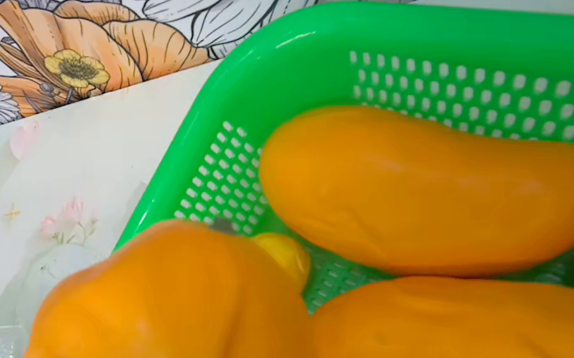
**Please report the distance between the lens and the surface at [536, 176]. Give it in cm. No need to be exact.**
About 23 centimeters.

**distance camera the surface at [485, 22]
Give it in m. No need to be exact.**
About 0.23 meters.

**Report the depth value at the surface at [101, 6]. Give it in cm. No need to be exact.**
About 36 centimeters.

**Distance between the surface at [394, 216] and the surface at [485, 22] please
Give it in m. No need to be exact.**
About 0.09 meters.

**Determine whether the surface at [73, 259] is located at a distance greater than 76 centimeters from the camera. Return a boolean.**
False

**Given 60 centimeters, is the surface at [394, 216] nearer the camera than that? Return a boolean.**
True

